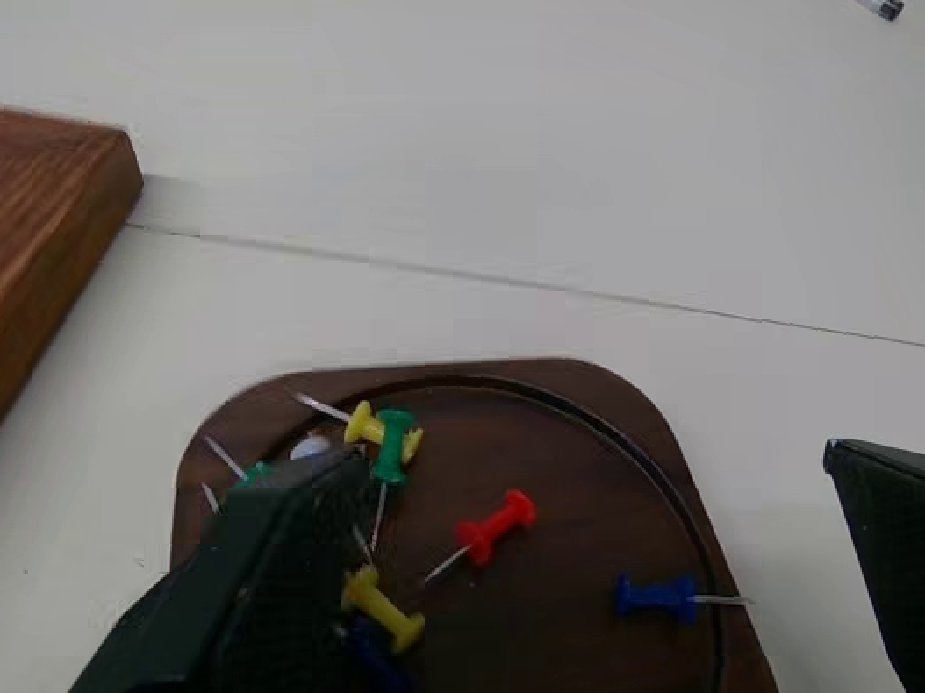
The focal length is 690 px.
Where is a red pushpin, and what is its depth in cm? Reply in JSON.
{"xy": [476, 535], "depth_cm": 12.6}
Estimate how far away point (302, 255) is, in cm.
17.0
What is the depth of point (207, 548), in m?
0.066
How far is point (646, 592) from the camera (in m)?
0.127
